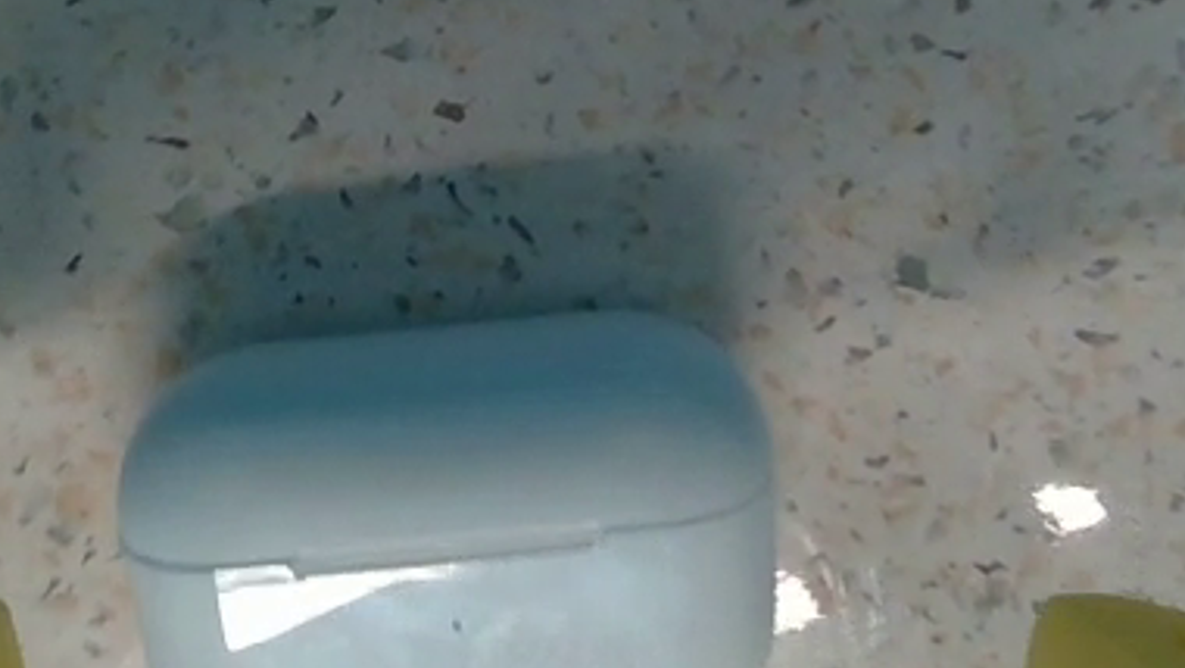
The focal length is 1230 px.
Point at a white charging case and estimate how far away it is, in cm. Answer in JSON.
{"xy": [431, 554], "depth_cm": 10.4}
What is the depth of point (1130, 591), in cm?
13.1
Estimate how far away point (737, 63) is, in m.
0.117
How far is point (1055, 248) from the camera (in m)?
0.122
